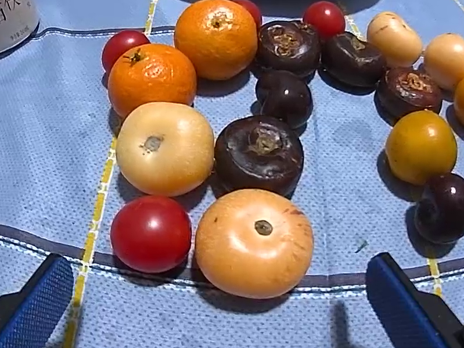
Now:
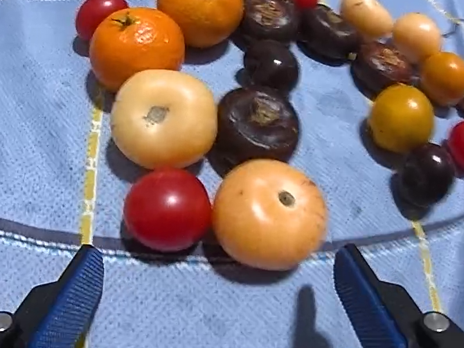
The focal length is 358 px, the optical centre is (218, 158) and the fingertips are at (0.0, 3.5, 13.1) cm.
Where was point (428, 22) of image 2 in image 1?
[461, 43]
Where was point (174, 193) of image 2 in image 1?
[156, 217]
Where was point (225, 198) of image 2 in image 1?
[203, 224]
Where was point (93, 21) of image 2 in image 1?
[115, 57]
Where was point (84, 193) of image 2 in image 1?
[93, 213]
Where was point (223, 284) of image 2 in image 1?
[207, 308]
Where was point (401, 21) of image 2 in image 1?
[433, 43]
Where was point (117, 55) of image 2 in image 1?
[127, 89]
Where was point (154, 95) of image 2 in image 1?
[152, 126]
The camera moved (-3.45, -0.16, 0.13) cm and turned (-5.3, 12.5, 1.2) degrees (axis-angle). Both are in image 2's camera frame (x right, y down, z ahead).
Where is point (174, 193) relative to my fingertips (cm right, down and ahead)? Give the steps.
Match in image 1: (156, 217)
Lens distortion: small
Without the rotation = (156, 217) rotated by (5.3, -12.5, -1.2) degrees = (73, 188)
Disparity in x = 73 − 174 = -101 px
Pixels from centre = 73 − 218 = -145 px
Depth = (focal length × move right − pixels from centre × move ahead) / disparity = (358 × (-3.45) − (-145) × 0.13) / (-101) = (-1235.1 − (-18.85)) / (-101) = -1216.25 / (-101) = 12.0 cm
Right of the camera = (x − centre x) × depth / focal length = (174 − 218) × 12.0 / 358 = -1.5 cm
Down from the camera = (y − centre y) × depth / focal length = (193 − 158) × 12.0 / 358 = 1.2 cm
Offset = (right, down, depth) − fingertips = (-1.5, 1.2, 12.0) − (0.0, 3.5, 13.1) = (-1.5, -2.3, -1.1) cm
Between the fingers? no
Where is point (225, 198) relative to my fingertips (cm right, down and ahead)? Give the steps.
Match in image 1: (203, 224)
Lens distortion: small
Without the rotation = (203, 224) rotated by (5.3, -12.5, -1.2) degrees = (125, 193)
Disparity in x = 125 − 225 = -100 px
Pixels from centre = 125 − 218 = -93 px
Depth = (focal length × move right − pixels from centre × move ahead) / disparity = (358 × (-3.45) − (-93) × 0.13) / (-100) = (-1235.1 − (-12.09)) / (-100) = -1223.01 / (-100) = 12.2 cm
Right of the camera = (x − centre x) × depth / focal length = (225 − 218) × 12.2 / 358 = 0.2 cm
Down from the camera = (y − centre y) × depth / focal length = (198 − 158) × 12.2 / 358 = 1.4 cm
Offset = (right, down, depth) − fingertips = (0.2, 1.4, 12.2) − (0.0, 3.5, 13.1) = (0.2, -2.1, -0.9) cm
Between the fingers? no
